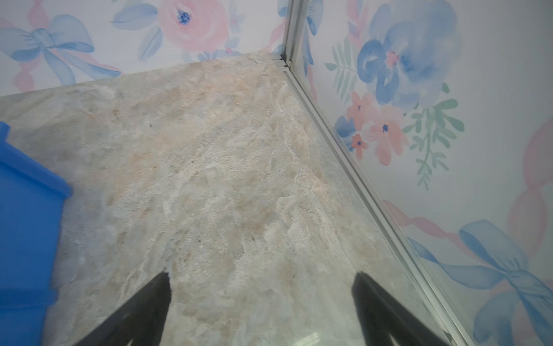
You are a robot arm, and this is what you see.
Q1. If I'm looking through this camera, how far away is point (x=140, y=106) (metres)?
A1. I'd say 0.386 m.

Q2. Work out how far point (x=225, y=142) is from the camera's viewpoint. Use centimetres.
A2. It's roughly 35.9 cm from the lens.

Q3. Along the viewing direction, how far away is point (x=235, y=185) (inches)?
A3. I'd say 12.6 in.

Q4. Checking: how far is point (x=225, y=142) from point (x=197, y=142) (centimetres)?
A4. About 5.1 cm, straight-line.

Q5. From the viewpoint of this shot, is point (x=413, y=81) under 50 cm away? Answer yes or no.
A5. Yes

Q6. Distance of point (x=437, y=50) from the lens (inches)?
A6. Looks like 9.2 in.

